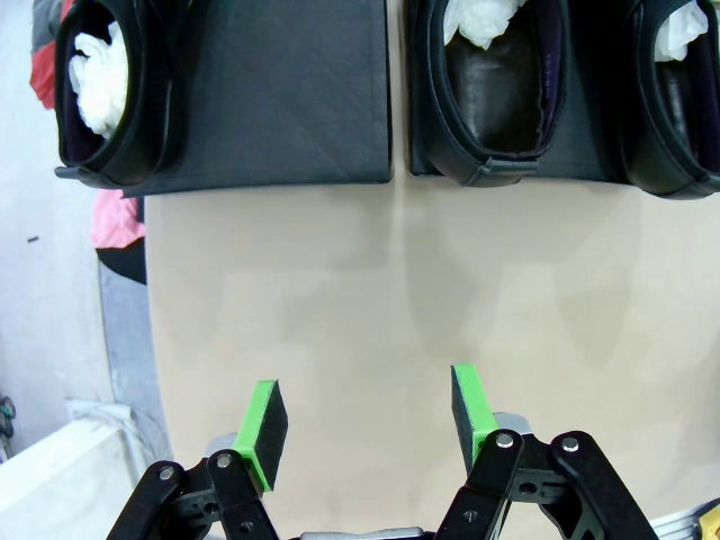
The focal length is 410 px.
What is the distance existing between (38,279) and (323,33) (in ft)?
5.996

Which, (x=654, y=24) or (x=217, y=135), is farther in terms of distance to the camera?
(x=217, y=135)

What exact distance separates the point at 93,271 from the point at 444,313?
1512mm

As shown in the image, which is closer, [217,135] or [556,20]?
[556,20]

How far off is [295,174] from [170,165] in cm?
9.6

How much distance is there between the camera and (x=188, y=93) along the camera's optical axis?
0.259 meters

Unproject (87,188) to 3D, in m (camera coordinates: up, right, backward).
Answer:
(0.349, -1.080, -1.323)

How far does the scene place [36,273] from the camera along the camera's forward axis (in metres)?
1.398

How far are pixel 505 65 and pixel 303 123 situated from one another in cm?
13.7

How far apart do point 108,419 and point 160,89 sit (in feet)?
5.517

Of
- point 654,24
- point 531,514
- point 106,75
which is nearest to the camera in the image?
point 654,24

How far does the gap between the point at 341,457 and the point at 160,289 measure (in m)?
0.238

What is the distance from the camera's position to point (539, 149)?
0.172 m

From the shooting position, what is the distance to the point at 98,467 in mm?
1192

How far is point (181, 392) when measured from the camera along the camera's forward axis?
14.65 inches

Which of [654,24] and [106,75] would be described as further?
[106,75]

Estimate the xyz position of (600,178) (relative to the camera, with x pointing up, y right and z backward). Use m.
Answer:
(0.073, 0.175, -0.259)

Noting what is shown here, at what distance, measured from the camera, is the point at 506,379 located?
0.342 meters

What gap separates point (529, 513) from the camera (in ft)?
1.162

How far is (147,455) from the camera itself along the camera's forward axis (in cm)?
142.3

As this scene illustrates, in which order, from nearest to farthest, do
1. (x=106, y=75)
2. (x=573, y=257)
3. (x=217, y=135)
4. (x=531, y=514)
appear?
(x=106, y=75) < (x=217, y=135) < (x=573, y=257) < (x=531, y=514)

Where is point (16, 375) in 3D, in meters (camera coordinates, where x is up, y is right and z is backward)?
(-0.496, -1.753, -1.486)

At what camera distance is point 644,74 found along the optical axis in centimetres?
16.6
